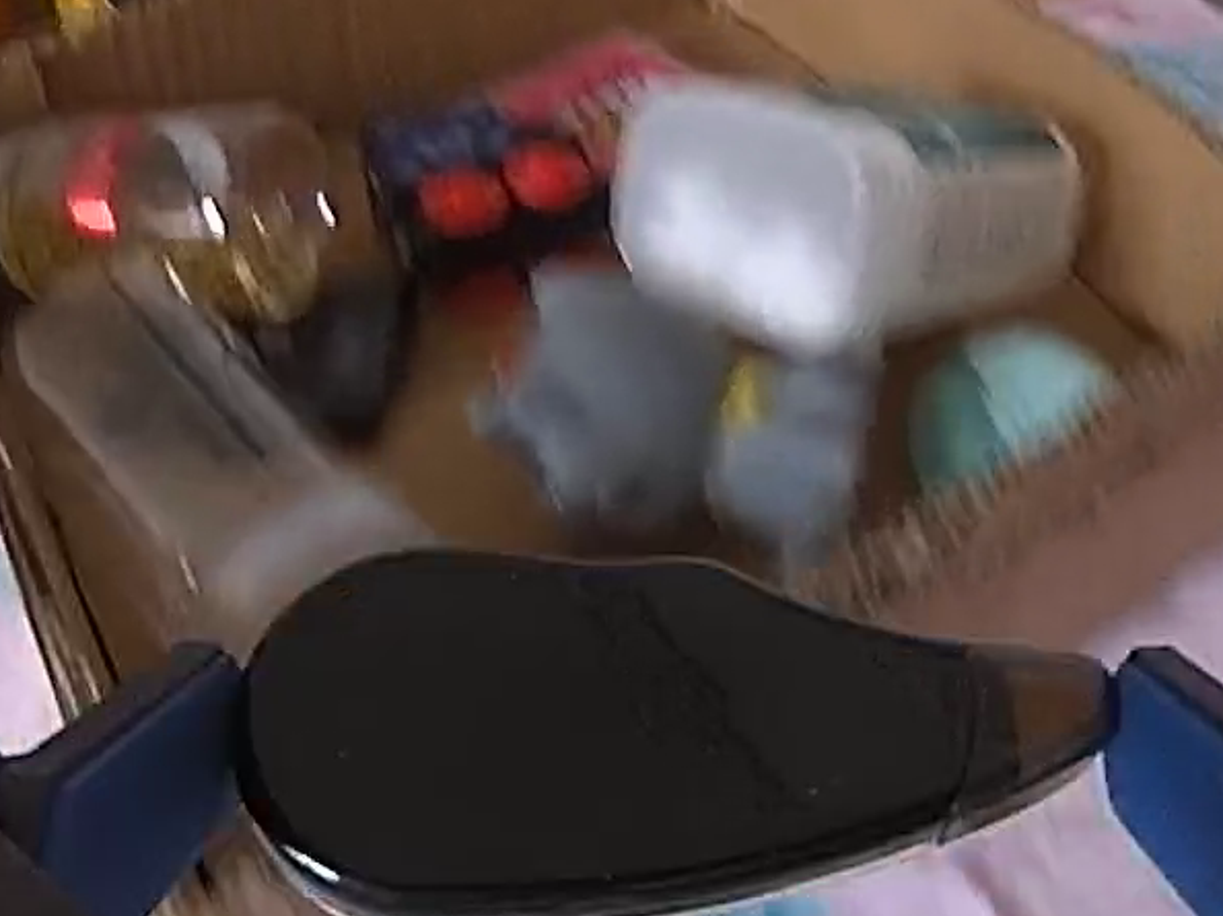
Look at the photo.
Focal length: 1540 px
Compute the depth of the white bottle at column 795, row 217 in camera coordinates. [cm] 29.4 centimetres
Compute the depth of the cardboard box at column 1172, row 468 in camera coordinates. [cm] 27.4 centimetres
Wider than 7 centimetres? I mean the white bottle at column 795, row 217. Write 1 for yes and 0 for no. 0
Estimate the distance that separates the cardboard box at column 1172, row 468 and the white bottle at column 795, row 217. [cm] 8.6 centimetres
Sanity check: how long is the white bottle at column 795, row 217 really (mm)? 100 millimetres
